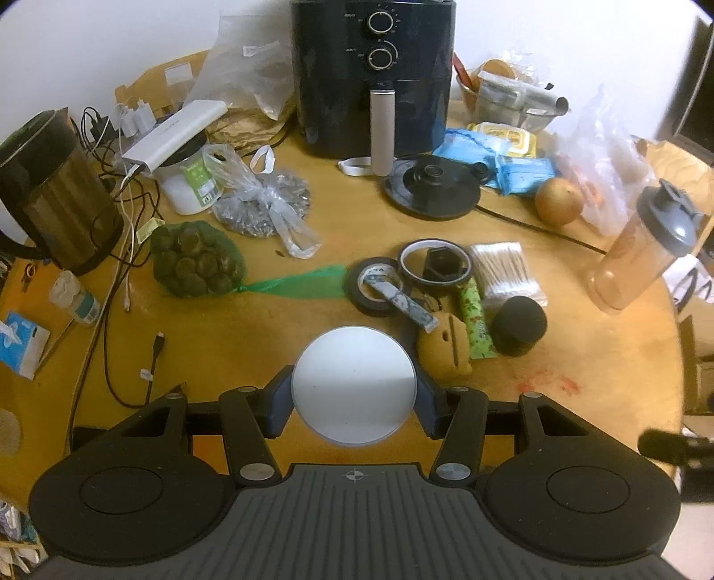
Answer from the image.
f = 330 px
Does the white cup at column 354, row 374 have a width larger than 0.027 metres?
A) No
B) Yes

B

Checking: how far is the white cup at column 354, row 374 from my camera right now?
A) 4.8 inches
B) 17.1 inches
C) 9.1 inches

A

